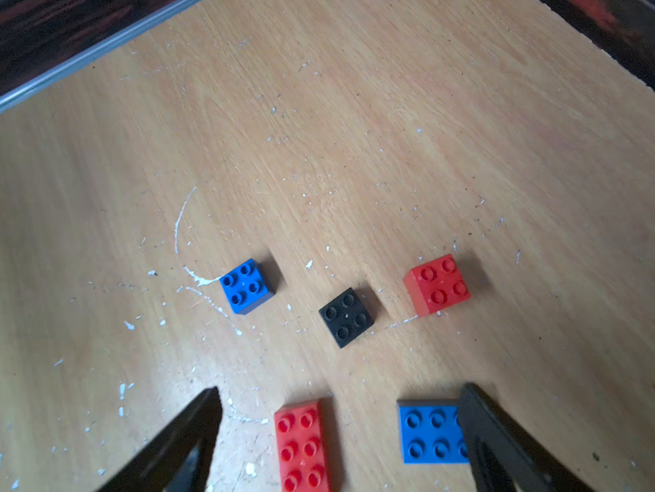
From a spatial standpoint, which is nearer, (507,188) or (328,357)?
(328,357)

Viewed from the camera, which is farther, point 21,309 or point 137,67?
point 137,67

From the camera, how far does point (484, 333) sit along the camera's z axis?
8.27 inches

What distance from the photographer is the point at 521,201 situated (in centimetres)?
23.5

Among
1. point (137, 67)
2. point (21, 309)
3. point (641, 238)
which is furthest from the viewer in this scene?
point (137, 67)

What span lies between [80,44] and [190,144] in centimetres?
24.8

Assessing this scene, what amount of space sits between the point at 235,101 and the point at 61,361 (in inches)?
11.12

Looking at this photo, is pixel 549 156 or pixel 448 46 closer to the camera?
pixel 549 156

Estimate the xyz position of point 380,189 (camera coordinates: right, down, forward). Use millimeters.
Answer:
(49, -49, 254)

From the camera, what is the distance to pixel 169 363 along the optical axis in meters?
0.234

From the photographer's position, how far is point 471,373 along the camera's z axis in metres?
0.204

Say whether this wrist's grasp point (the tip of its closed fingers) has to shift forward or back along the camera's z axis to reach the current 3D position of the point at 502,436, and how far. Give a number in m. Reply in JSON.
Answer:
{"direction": "back", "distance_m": 0.026}

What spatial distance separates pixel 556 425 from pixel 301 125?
314 millimetres

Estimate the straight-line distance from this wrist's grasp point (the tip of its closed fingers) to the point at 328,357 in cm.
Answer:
12.7

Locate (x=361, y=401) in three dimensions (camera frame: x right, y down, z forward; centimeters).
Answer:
(2.6, 10.9, 20.8)

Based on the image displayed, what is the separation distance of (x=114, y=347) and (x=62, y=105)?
0.947 ft

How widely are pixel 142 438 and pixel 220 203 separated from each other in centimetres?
19.1

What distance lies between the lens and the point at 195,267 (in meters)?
0.255

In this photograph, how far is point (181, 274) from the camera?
10.03 inches

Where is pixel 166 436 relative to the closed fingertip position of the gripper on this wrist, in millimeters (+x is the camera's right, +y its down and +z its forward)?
(-47, -1, -18)

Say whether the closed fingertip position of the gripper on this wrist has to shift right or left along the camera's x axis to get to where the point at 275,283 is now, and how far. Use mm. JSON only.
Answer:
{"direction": "left", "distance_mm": 47}

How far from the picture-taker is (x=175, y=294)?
0.821ft

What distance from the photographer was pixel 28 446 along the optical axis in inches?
9.11

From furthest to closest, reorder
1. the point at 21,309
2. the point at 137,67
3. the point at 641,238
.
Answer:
1. the point at 137,67
2. the point at 21,309
3. the point at 641,238

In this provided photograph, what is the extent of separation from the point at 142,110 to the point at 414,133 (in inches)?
11.97

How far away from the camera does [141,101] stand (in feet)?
1.057

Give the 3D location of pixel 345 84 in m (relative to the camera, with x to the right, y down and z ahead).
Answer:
(0.020, -0.162, 0.294)
